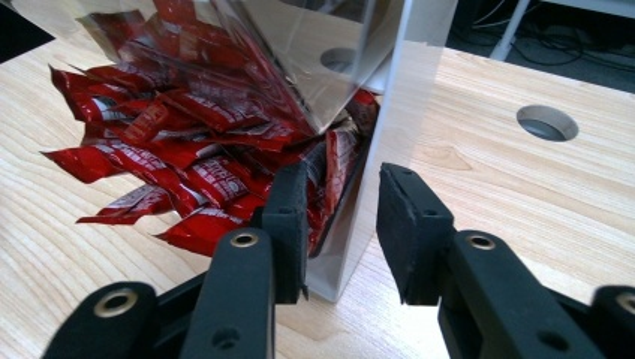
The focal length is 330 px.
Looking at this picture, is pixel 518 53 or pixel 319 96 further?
pixel 518 53

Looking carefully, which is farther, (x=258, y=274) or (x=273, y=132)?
(x=273, y=132)

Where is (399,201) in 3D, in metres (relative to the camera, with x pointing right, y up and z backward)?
(0.021, -0.006, -0.085)

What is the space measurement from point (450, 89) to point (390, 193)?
0.896ft

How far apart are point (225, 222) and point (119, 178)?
0.186 m

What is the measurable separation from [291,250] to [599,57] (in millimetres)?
2039

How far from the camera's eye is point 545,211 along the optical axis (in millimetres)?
229

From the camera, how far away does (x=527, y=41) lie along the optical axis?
1.612 meters

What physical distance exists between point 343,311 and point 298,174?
0.125 meters

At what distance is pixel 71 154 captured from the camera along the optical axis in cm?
13.9

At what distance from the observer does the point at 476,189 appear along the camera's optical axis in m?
0.243

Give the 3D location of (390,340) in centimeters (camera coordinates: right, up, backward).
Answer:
(4.0, -8.9, -17.8)

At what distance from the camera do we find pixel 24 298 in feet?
0.653

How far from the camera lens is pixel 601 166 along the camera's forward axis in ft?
0.835

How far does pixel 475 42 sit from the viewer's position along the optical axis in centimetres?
155.8

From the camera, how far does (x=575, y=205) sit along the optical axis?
23.1cm

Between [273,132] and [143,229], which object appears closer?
[273,132]

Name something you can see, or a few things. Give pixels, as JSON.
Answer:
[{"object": "shiny clear plastic dispenser wall", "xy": [388, 112]}]
